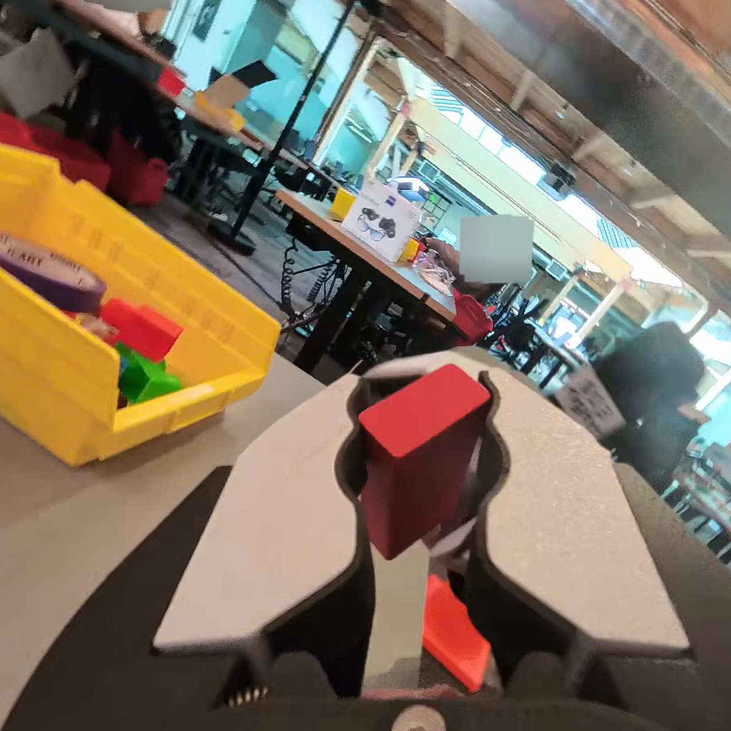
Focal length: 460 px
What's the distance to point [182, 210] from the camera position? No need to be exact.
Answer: About 388cm from the camera.
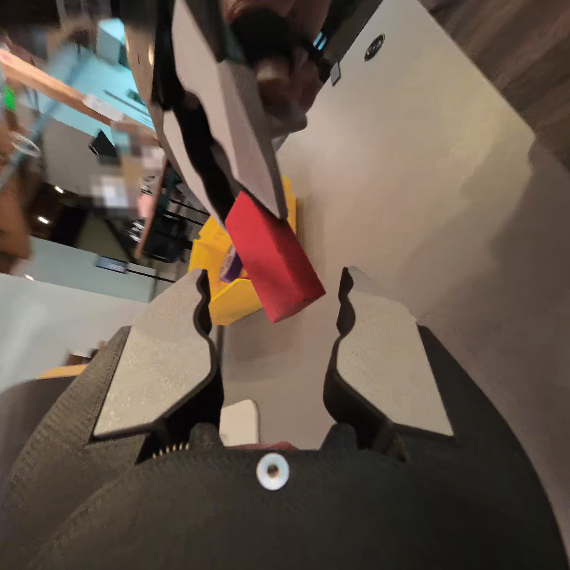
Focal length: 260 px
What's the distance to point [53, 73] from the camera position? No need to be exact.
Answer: About 459cm from the camera.
